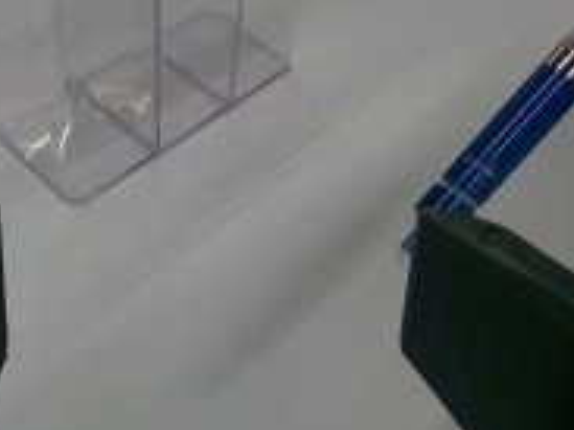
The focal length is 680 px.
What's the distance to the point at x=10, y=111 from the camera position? 0.245 m.
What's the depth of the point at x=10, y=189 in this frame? 0.255 m.
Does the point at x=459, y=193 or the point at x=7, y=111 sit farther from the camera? The point at x=7, y=111.
